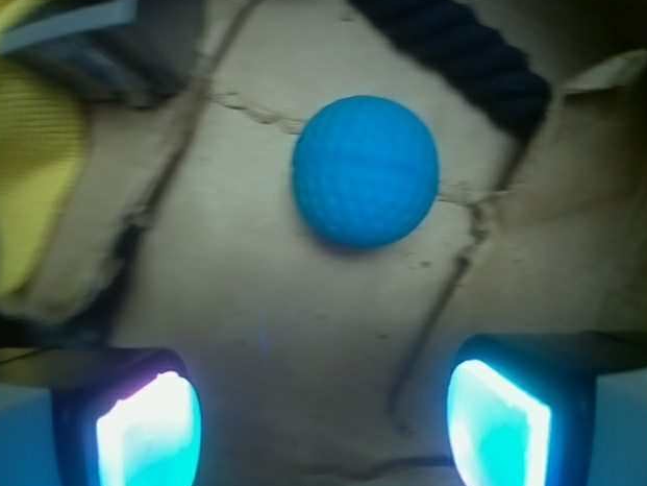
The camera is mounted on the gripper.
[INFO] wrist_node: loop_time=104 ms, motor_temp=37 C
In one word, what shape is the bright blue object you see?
Round
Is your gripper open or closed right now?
My gripper is open.
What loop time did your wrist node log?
The logged loop time was 104 ms.
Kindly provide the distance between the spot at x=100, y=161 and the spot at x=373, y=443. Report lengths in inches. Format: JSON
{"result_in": 5.2}
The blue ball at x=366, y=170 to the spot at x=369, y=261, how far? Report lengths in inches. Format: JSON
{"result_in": 1.3}
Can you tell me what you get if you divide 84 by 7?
84 divided by 7 is 12.
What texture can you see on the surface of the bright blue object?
Small dimples all over
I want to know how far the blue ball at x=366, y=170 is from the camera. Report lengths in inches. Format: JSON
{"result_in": 3.6}
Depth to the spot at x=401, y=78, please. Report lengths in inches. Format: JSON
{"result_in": 4.5}
